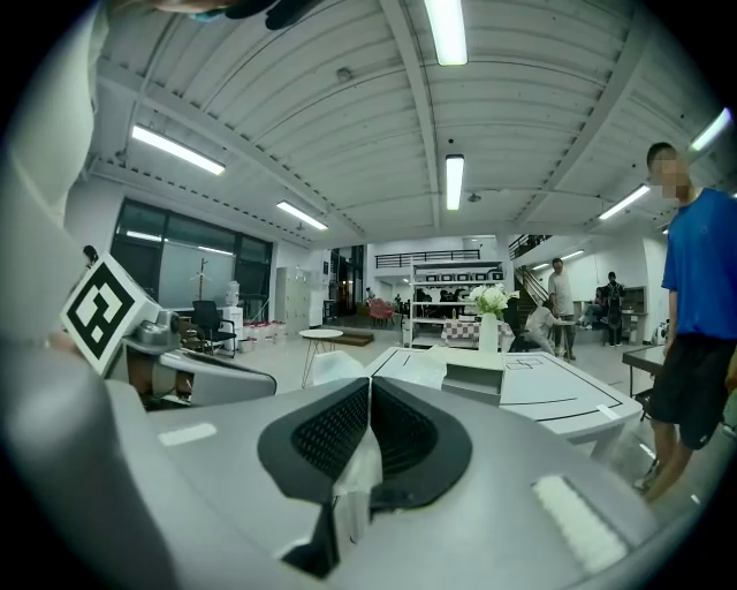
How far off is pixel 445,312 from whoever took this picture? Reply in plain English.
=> Pixel 445,312 has a depth from the camera of 402 cm.
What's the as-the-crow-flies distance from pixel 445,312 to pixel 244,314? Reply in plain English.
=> Pixel 445,312 and pixel 244,314 sit about 483 cm from each other.
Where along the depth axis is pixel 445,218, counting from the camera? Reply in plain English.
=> The camera sees pixel 445,218 at a depth of 341 cm.
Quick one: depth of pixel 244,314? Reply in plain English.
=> The distance from the camera to pixel 244,314 is 359 cm.
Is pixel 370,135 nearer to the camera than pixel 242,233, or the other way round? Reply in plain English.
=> In this photo, of pixel 242,233 and pixel 370,135, the one closer to the camera is pixel 370,135.
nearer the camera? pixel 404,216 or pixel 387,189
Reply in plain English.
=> Out of pixel 404,216 and pixel 387,189, closest to the camera is pixel 387,189.
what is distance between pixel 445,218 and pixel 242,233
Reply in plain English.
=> A straight line from pixel 445,218 to pixel 242,233 would be 466 cm long.
